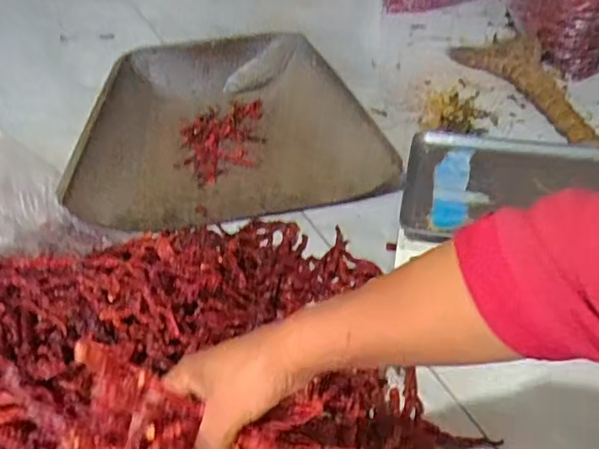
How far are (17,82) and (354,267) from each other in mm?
925

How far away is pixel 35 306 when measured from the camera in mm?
654

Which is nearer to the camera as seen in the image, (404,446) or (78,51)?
(404,446)

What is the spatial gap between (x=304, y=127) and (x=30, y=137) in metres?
0.54

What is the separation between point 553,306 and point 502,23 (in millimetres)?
1387

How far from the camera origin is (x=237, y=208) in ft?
3.22

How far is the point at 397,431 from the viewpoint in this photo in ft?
2.16

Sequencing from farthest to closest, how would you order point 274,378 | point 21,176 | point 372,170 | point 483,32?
point 483,32 → point 372,170 → point 21,176 → point 274,378

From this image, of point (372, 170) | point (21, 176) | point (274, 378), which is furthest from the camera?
point (372, 170)

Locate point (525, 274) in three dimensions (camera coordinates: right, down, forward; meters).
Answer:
(0.124, 0.028, 0.319)

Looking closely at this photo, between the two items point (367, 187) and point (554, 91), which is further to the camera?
point (554, 91)

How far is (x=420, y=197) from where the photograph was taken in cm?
97.4

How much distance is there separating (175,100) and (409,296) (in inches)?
36.12

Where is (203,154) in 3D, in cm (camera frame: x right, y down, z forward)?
(-17.0, -12.5, 103.2)

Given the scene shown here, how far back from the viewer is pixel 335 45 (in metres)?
1.33

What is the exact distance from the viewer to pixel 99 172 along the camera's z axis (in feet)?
3.09

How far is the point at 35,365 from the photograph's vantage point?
0.58m

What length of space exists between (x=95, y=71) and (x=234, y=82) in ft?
1.33

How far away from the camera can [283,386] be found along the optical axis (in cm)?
39.5

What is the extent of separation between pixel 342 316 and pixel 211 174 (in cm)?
68.1

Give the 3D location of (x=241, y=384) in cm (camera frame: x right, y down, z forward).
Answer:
(-4.0, 11.0, 40.1)

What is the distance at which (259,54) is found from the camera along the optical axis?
1.11 m

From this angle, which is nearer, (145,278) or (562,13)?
(145,278)
